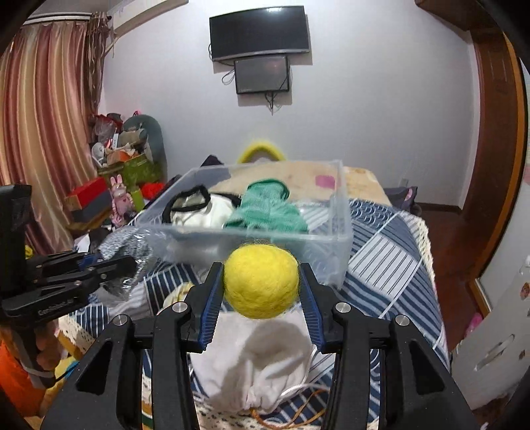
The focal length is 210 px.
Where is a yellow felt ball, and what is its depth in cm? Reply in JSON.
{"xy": [262, 281], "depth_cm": 10.0}
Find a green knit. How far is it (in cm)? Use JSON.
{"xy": [270, 212], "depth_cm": 21.1}
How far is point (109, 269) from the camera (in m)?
0.135
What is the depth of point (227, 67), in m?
1.238
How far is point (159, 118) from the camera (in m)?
1.529
